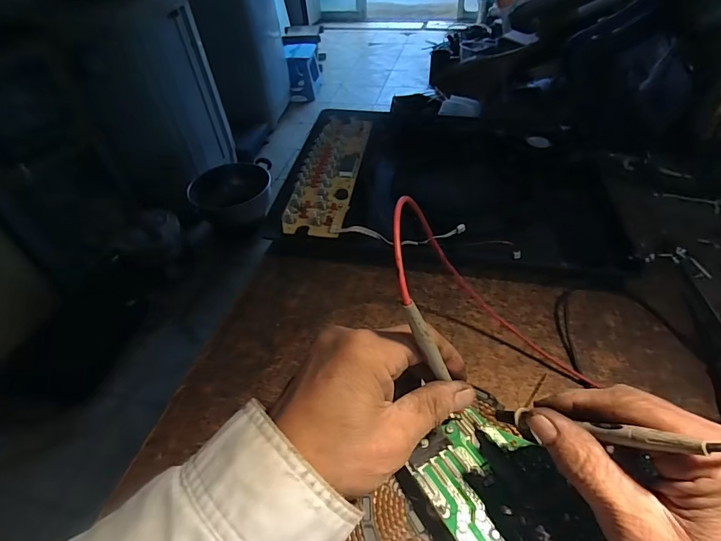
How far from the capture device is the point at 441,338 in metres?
0.238

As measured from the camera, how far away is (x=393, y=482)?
274 millimetres

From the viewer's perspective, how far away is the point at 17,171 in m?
1.047

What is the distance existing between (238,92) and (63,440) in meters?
1.535

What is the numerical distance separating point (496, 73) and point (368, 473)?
1.906 meters

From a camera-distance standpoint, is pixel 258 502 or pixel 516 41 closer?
pixel 258 502

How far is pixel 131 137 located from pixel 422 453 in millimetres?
1503

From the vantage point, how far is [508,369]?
13.56 inches

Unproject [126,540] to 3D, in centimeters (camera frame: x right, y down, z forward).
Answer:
(-10.5, 12.1, 18.3)

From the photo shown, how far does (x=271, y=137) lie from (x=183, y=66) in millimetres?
756

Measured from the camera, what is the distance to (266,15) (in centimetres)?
210.7

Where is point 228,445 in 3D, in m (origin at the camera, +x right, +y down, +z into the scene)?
(-0.066, 0.087, 0.205)

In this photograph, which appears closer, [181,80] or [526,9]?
[526,9]

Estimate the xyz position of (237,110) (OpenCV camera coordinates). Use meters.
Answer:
(-0.574, -0.743, 1.900)

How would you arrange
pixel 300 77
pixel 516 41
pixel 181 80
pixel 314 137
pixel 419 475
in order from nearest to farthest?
pixel 419 475 → pixel 314 137 → pixel 181 80 → pixel 516 41 → pixel 300 77

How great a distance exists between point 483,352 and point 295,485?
222 millimetres

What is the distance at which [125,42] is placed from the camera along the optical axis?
131.9 centimetres

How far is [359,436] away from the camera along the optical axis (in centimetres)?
20.1

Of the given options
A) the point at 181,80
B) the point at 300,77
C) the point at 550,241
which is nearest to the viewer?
the point at 550,241

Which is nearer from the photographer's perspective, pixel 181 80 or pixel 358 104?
pixel 181 80

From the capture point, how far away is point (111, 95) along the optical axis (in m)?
1.310

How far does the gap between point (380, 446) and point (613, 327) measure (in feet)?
0.914

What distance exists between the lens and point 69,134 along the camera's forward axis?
1.195 meters
